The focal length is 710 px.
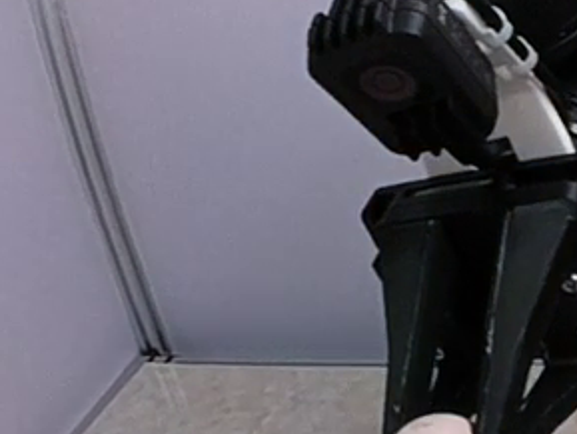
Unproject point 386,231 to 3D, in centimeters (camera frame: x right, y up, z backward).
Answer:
(3.2, -0.5, -23.0)

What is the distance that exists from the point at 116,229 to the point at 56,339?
164mm

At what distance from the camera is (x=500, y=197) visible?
206 millimetres

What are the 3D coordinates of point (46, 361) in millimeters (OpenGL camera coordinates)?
(-290, -161, -794)

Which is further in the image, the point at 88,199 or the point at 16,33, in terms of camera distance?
the point at 88,199

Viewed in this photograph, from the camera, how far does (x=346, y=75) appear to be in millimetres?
181

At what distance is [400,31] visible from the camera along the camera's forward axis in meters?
0.16

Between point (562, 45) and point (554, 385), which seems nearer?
point (554, 385)

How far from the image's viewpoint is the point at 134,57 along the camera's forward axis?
806 mm

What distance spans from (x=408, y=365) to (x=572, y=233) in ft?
0.20

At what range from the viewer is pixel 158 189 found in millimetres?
865

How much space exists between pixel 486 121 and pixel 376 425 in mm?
527

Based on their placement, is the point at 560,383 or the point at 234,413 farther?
the point at 234,413

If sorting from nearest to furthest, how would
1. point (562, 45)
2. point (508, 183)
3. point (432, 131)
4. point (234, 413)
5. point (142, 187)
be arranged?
point (432, 131)
point (508, 183)
point (562, 45)
point (234, 413)
point (142, 187)

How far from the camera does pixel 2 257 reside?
75.1 centimetres

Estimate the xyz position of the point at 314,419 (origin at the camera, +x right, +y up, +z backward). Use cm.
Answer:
(2.4, -20.4, -69.7)

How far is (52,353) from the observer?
80.6 cm

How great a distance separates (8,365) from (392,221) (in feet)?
2.09

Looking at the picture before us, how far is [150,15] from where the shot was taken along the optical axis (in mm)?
776

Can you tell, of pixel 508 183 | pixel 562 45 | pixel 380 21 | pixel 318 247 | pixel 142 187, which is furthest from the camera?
pixel 142 187

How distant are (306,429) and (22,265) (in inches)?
14.67

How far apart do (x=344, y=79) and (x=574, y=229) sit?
0.251 feet

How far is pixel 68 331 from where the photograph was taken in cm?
83.5
